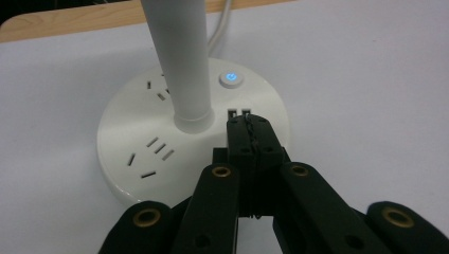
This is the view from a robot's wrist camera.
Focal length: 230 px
Q: the round button seen at (x=231, y=76) how wide
Tell me briefly.
A: 1.6 centimeters
Q: Camera distance of the round button seen at (x=231, y=76)? Tell me briefly.
A: About 15.7 centimeters from the camera.
